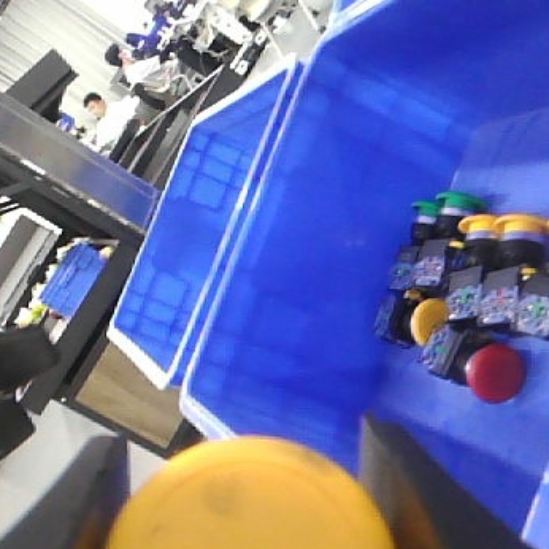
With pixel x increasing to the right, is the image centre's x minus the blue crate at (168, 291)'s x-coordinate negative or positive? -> positive
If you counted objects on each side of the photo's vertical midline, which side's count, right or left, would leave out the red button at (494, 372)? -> left
